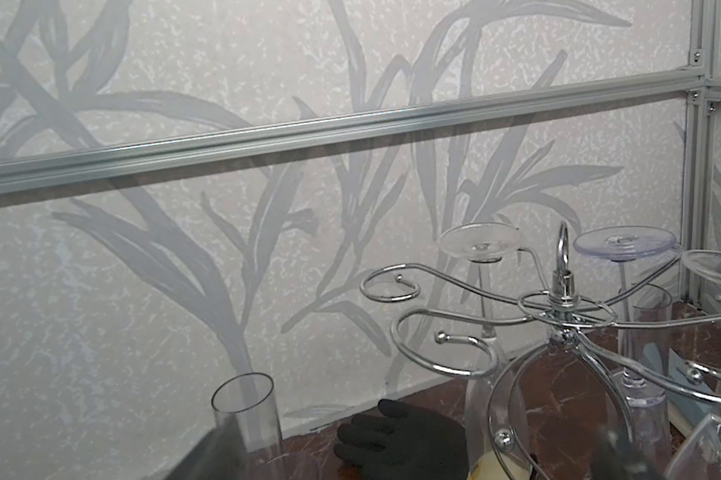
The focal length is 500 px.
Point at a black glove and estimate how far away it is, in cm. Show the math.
Location: (404, 446)
Edge pixels: (337, 431), (467, 466)
Size in pixels = sqrt((467 - 337)^2 + (466 - 431)^2) = 135 px
Actual size ≈ 17.5 cm
Depth = focal length * actual size / size in pixels = 500 * 17.5 / 135 = 64.8 cm
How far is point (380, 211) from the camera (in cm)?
72.2
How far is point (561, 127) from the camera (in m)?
0.813
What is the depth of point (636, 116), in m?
0.867
